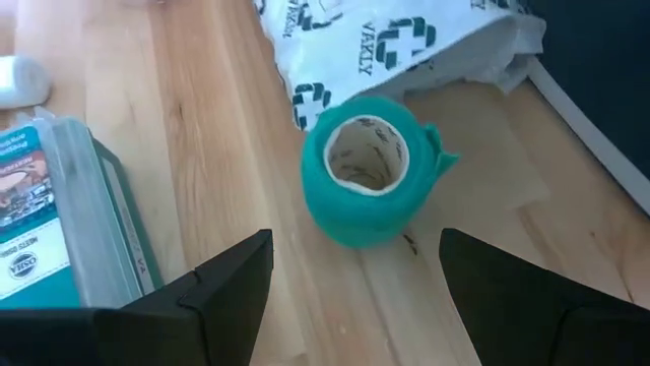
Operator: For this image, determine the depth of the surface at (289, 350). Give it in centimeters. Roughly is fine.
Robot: 14 cm.
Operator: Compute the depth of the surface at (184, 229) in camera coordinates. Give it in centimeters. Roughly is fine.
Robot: 16 cm.
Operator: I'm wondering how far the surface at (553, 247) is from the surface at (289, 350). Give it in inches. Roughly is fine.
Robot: 5 in.
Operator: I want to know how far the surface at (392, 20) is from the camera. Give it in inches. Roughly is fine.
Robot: 5 in.
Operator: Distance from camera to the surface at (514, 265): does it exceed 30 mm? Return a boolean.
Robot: True
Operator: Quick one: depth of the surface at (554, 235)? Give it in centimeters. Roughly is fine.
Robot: 15 cm.
